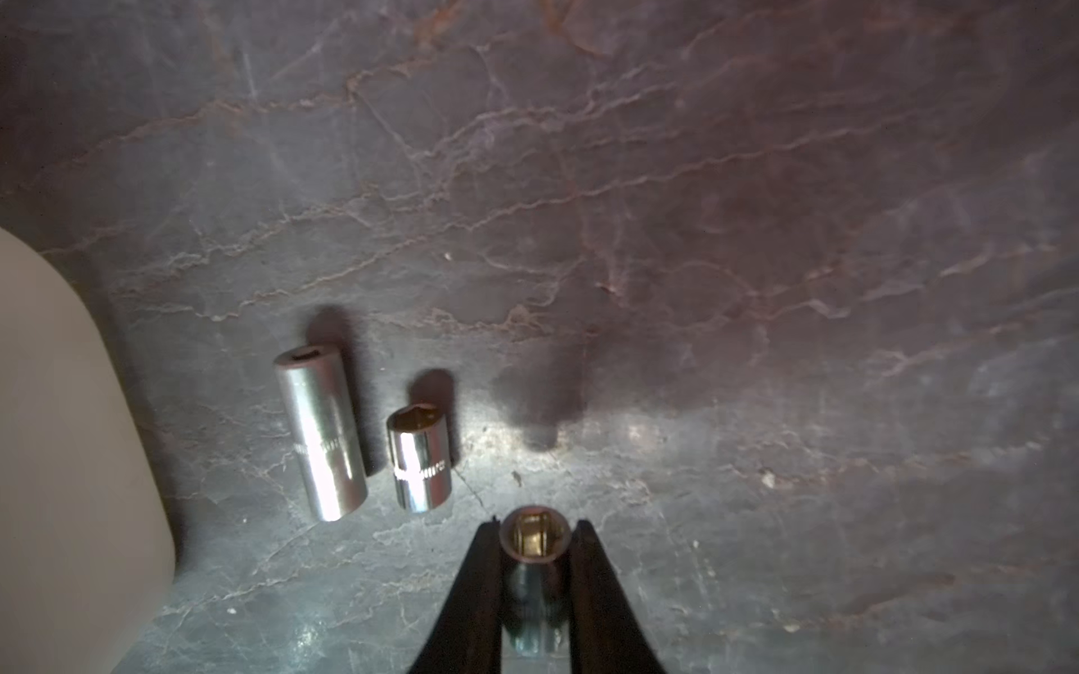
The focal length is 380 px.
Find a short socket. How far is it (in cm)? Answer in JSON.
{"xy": [413, 424], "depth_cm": 10.9}
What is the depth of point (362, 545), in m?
0.138
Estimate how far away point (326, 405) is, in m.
0.106
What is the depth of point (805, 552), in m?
0.134
